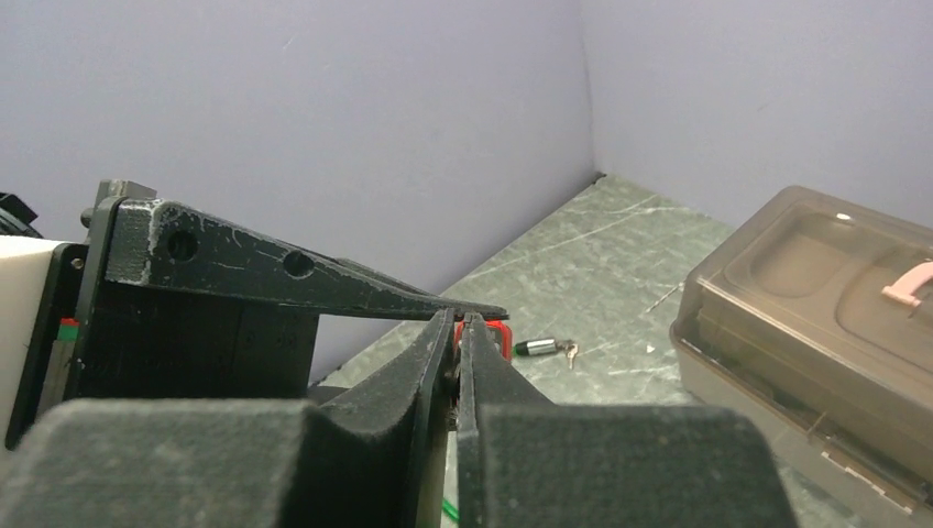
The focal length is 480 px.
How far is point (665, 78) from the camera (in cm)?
72.9
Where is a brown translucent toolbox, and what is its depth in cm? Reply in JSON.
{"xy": [801, 330], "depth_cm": 41.2}
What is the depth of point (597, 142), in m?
0.946
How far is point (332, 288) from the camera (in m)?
0.147
